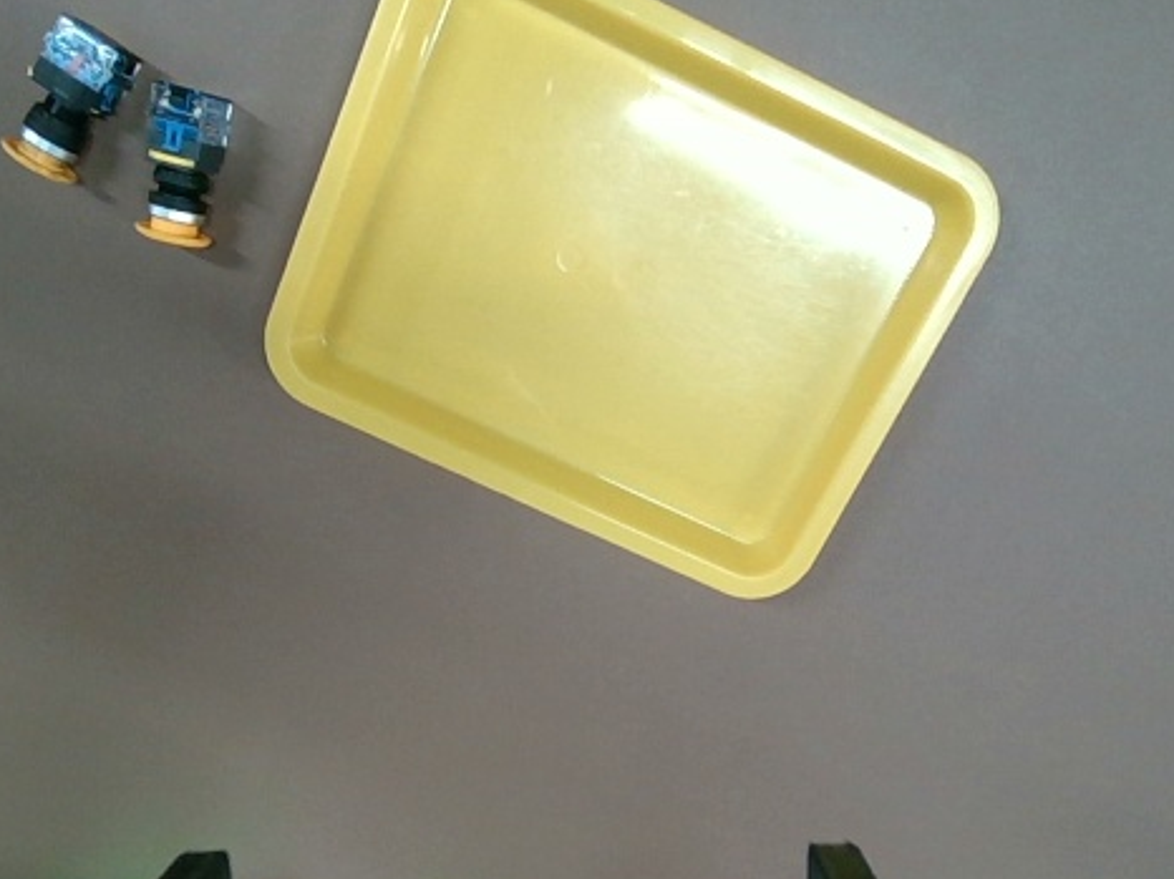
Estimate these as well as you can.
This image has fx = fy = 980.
Q1. 70 centimeters of clearance, enough for the yellow tray? Yes or no?
A1. Yes.

